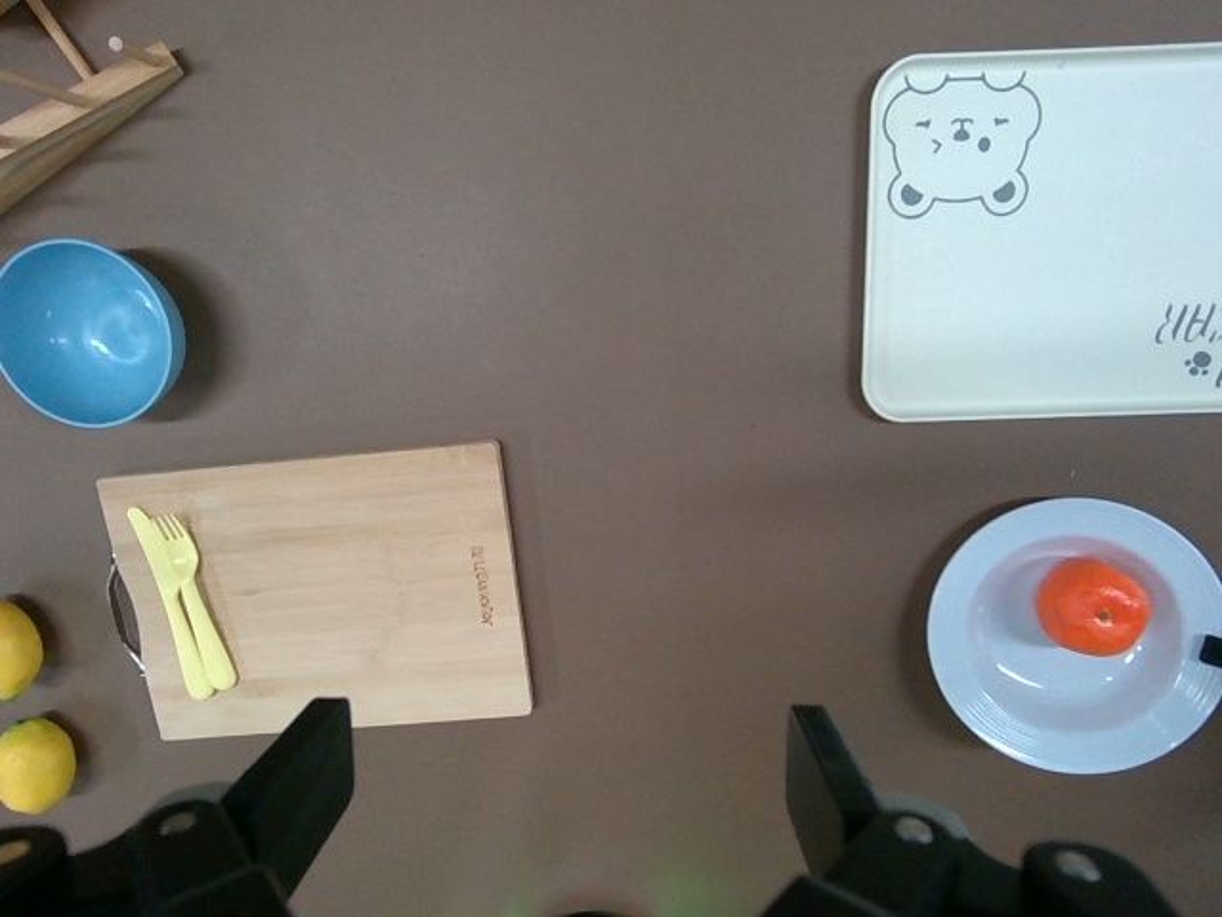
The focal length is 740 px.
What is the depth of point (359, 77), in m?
0.541
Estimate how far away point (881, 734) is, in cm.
65.3
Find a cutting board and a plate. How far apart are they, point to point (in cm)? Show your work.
Cutting board: at (358, 581), depth ~ 61.2 cm
Plate: at (1066, 711), depth ~ 63.4 cm
Difference in the image plane ~ 61.4 cm
Depth difference = 63.4 - 61.2 = 2.2 cm
Straight-line distance = sqrt(difference in the image plane**2 + depth difference**2) = sqrt(61.4**2 + 2.2**2) = 61.4 cm
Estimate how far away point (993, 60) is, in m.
0.533
